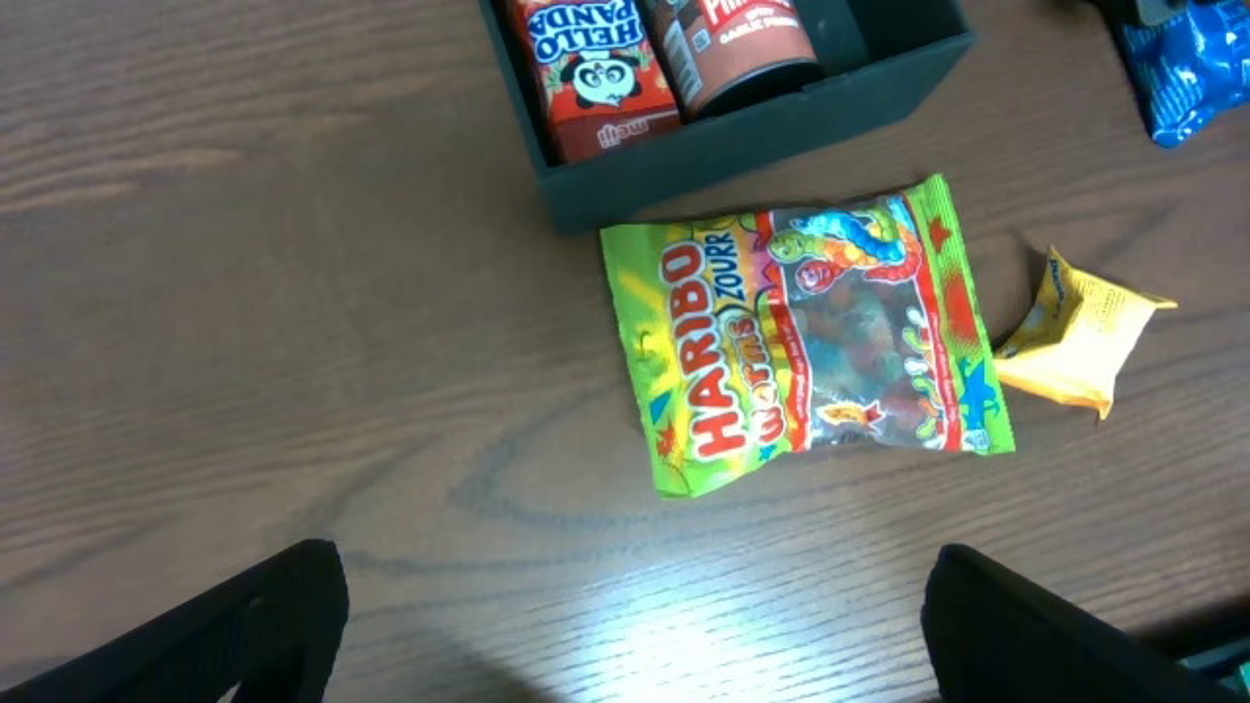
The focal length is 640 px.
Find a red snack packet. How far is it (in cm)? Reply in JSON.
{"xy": [606, 90], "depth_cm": 29.6}
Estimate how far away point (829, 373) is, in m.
0.295
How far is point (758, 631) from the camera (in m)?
0.317
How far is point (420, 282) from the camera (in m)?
0.340
